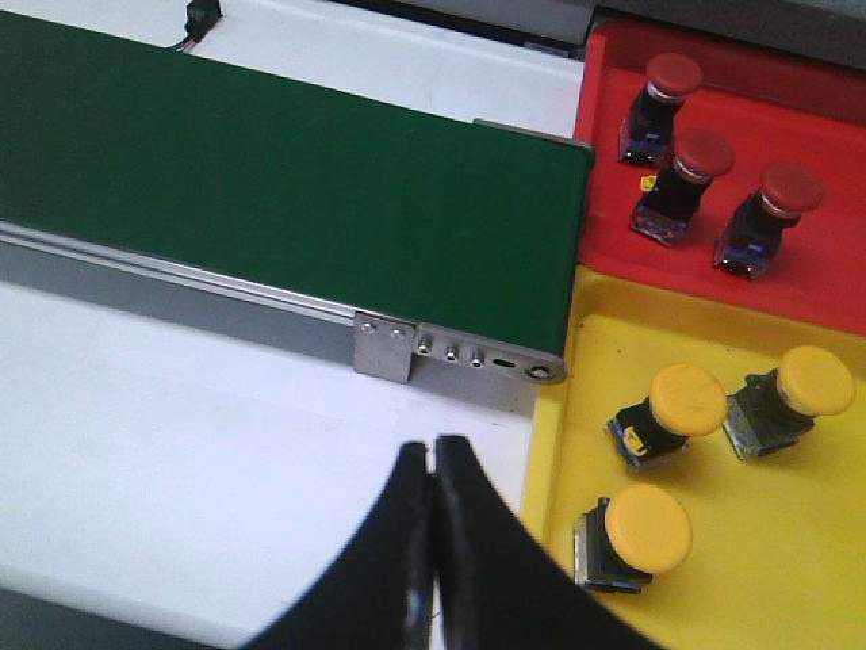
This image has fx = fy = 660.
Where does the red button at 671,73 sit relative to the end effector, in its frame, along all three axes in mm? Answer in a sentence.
For the tool tip to get to the red button at 671,73, move it 157mm to the right, 61mm up and 379mm forward.
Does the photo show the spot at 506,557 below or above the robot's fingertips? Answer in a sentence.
In the photo, the spot at 506,557 is below the robot's fingertips.
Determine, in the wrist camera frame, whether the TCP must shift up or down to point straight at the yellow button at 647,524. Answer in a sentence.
To point right at the yellow button at 647,524, the image-frame shift for the gripper is down.
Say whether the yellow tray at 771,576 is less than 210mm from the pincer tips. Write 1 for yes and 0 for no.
0
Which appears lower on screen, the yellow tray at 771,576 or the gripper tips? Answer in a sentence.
The yellow tray at 771,576 is lower in the picture.
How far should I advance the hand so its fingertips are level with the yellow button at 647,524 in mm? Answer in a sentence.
The forward offset of the yellow button at 647,524 from the gripper's fingertips along the tool axis is 143mm.
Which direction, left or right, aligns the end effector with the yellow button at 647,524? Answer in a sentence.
Compared with the jaws, the yellow button at 647,524 is off to the right.
